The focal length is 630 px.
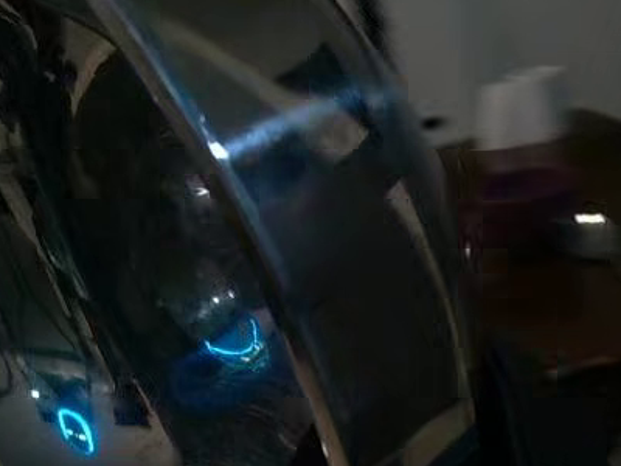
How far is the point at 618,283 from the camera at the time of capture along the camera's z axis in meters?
0.437

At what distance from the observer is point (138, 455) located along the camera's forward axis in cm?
17.6

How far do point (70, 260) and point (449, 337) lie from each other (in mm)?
127

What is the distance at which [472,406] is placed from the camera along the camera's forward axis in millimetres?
74

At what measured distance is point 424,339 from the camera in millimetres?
68

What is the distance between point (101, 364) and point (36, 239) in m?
0.038

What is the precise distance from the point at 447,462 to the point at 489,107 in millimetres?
865

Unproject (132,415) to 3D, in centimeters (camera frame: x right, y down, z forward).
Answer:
(-4.9, 5.1, 17.7)

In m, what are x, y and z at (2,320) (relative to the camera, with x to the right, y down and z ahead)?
(-0.086, 0.025, 0.183)

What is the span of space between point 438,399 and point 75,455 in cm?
14.7

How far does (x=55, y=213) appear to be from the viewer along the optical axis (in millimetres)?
164

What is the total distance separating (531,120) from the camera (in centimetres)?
84.6

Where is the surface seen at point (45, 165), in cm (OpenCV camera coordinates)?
(-6.2, -1.6, 15.4)

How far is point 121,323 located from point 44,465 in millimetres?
51

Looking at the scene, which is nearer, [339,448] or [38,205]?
[339,448]

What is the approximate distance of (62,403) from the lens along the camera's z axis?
18.5 centimetres

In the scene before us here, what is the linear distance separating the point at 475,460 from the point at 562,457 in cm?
1.0

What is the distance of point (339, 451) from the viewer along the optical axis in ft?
0.202

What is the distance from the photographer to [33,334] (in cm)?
18.3
